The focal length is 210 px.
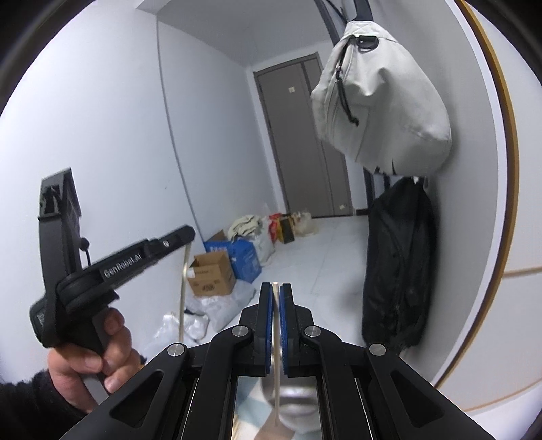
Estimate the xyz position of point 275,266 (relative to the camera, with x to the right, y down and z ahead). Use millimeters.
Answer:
(-3, 254, 1683)

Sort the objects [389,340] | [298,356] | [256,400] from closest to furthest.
[298,356] → [256,400] → [389,340]

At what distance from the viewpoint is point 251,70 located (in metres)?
2.03

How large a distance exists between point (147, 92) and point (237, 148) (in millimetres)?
1087

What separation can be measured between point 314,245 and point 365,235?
19.16 inches

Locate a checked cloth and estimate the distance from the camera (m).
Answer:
[251, 411], 0.305 m

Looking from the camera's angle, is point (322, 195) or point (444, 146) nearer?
point (444, 146)

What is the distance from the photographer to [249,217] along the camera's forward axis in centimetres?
161.2

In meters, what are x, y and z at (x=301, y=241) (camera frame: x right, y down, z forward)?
(0.247, 0.055, 2.026)

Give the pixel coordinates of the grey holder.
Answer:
(298, 411)

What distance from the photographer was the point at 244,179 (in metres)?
2.02

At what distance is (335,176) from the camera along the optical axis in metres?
2.29

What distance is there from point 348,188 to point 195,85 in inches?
76.53

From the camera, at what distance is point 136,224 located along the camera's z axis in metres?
0.98

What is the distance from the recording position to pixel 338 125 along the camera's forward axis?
0.27 meters

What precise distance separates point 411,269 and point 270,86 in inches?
102.56

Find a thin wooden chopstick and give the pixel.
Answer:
[277, 366]

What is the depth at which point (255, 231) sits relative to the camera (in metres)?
1.59

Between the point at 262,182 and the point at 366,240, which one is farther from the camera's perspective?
the point at 262,182

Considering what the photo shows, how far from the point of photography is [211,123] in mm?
1567
